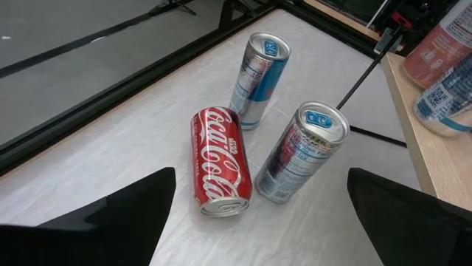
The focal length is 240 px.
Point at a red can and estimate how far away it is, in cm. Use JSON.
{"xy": [222, 177], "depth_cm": 24.0}
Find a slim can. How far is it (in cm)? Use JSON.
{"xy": [443, 104], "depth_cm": 21.0}
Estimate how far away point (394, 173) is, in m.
0.389
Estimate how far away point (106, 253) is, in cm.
6.1
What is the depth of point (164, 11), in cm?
203.0
